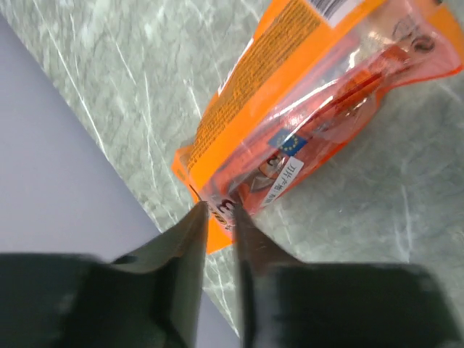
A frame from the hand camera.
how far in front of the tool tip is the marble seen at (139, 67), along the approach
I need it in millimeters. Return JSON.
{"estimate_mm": 99}
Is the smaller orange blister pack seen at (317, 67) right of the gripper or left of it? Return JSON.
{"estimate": "right"}
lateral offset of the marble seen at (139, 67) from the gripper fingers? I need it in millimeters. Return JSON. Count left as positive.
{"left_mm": 58}
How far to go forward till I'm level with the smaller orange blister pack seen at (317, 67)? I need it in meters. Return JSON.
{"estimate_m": 0.006}
